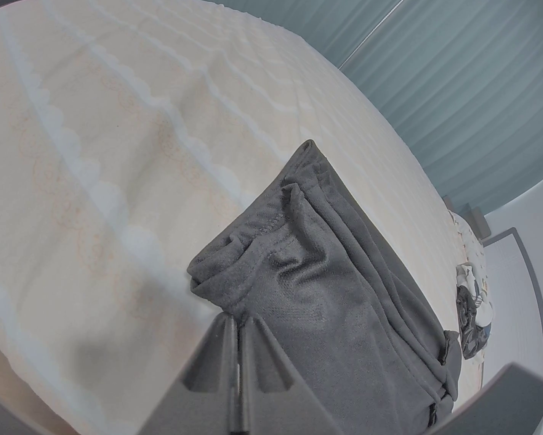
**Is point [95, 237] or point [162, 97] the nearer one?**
point [95, 237]

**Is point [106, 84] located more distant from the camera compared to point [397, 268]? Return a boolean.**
false

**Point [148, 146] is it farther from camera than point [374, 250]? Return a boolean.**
false

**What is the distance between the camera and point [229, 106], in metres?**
0.179

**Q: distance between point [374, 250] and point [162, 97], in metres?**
0.261

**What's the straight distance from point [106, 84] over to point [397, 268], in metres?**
0.368

